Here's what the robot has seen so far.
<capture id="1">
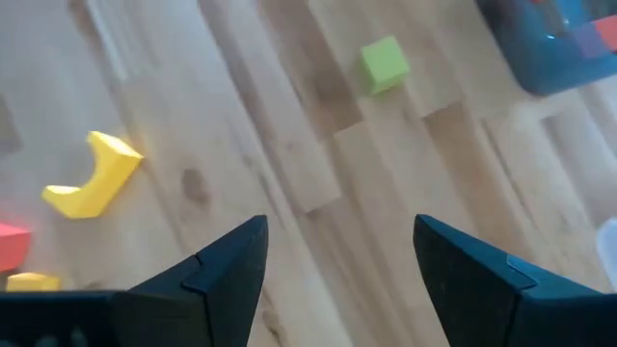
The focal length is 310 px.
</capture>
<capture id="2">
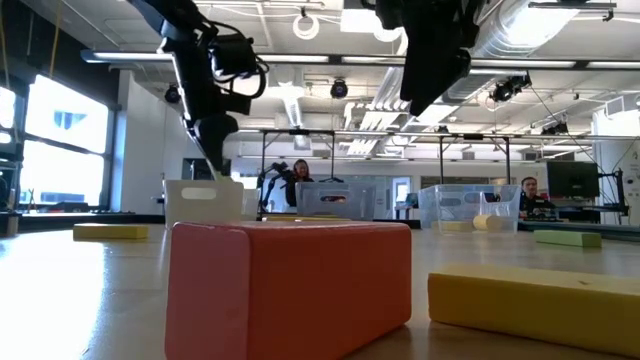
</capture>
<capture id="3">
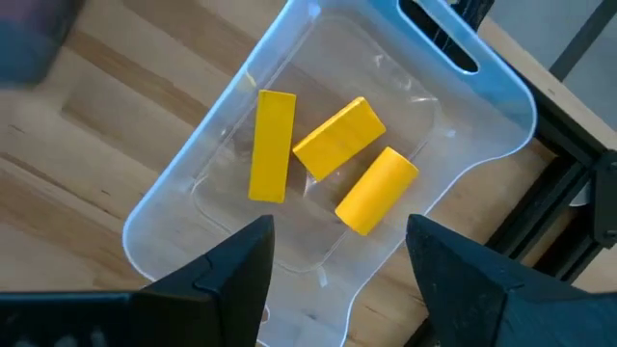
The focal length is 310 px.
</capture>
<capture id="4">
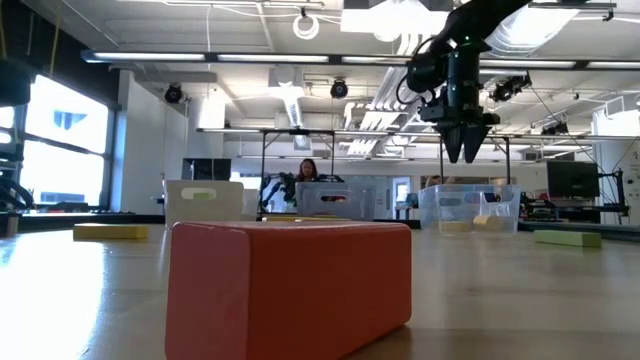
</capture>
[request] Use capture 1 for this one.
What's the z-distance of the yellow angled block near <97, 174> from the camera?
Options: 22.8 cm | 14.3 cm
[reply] 22.8 cm
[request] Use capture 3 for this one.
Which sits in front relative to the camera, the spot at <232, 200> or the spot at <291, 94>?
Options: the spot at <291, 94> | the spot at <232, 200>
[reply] the spot at <291, 94>
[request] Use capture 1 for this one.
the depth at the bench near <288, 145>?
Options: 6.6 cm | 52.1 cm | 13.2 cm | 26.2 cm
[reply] 26.2 cm
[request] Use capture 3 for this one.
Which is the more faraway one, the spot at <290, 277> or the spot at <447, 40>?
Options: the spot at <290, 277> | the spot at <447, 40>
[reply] the spot at <290, 277>
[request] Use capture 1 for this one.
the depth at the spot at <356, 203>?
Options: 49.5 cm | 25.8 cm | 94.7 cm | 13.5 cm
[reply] 25.8 cm
